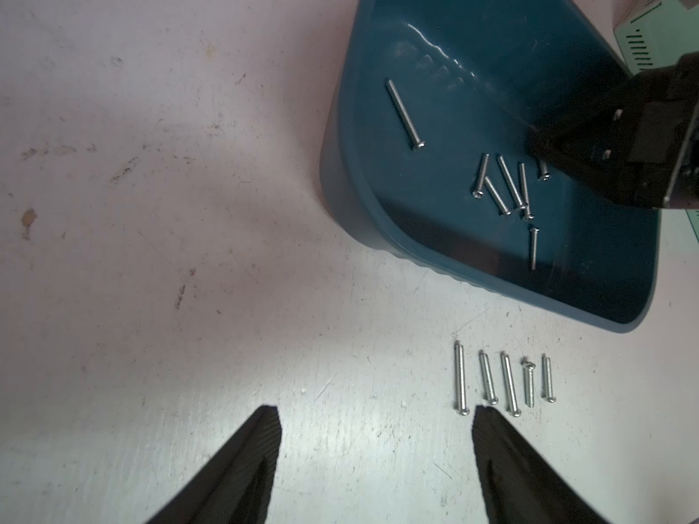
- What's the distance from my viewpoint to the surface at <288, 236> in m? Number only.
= 0.157
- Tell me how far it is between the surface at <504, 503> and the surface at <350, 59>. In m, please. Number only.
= 0.135
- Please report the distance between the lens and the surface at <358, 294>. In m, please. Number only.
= 0.171
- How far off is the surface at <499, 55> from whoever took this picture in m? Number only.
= 0.190
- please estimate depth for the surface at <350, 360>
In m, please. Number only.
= 0.168
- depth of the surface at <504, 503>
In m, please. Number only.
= 0.076
